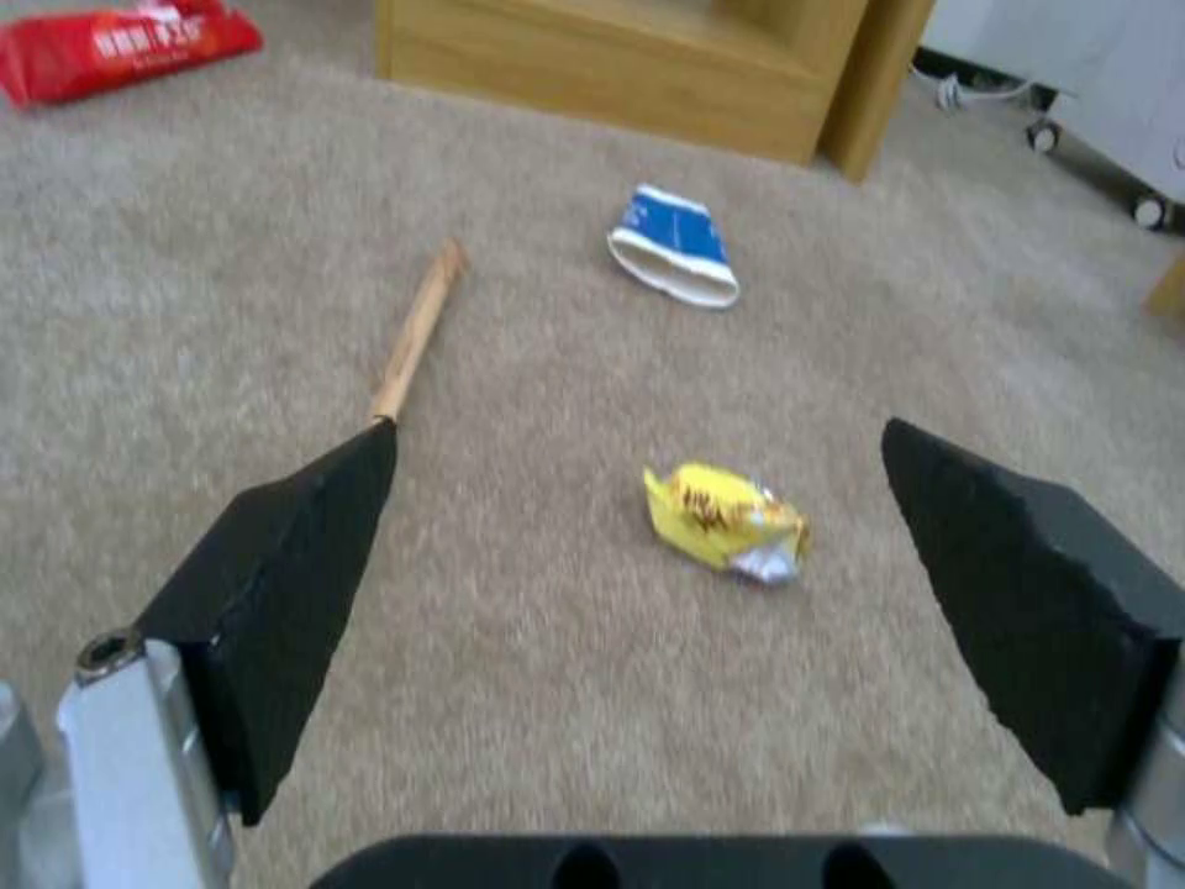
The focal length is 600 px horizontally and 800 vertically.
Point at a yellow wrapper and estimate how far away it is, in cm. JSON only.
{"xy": [725, 521], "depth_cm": 35.1}
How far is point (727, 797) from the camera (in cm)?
27.8
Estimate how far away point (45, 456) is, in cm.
29.1
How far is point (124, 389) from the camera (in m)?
0.326
